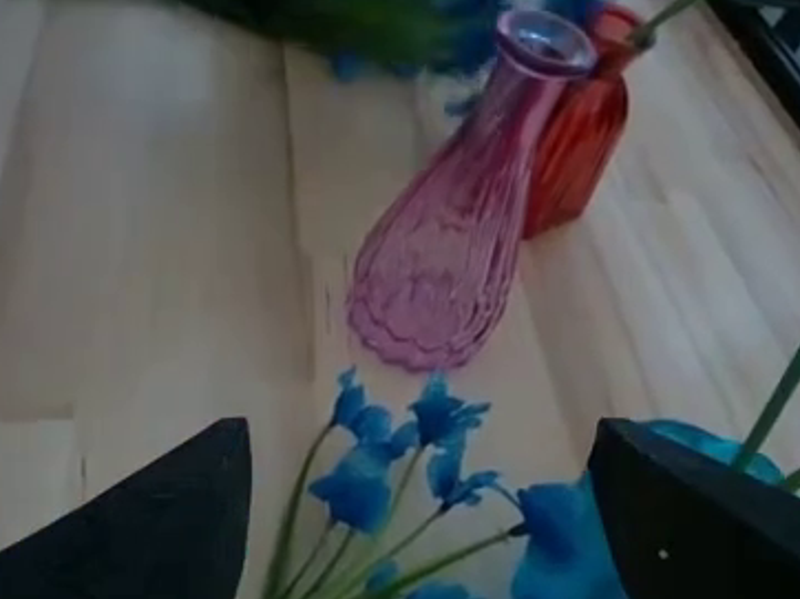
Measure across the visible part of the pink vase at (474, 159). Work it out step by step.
Physical size ≈ 14.5 cm
Edges: (401, 366), (527, 12)
Apparent size = sqrt((527 - 401)^2 + (366 - 12)^2) = 376 px
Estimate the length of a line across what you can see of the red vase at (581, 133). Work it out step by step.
Physical size ≈ 11.3 cm
Edges: (535, 235), (635, 16)
Apparent size = sqrt((635 - 535)^2 + (235 - 16)^2) = 241 px
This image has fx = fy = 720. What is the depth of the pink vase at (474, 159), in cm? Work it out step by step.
Distance from the camera = focal length * physical size / apparent size = 720 * 14.5 / 376 = 27.8 cm
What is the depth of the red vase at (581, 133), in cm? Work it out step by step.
Distance from the camera = focal length * physical size / apparent size = 720 * 11.3 / 241 = 33.8 cm
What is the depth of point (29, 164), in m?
0.331
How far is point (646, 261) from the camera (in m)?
0.392
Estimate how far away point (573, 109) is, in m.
0.333
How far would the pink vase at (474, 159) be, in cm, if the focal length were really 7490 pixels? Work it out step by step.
Distance from the camera = focal length * physical size / apparent size = 7490 * 14.5 / 376 = 288.8 cm
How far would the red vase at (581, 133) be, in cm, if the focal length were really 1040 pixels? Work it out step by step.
Distance from the camera = focal length * physical size / apparent size = 1040 * 11.3 / 241 = 48.8 cm
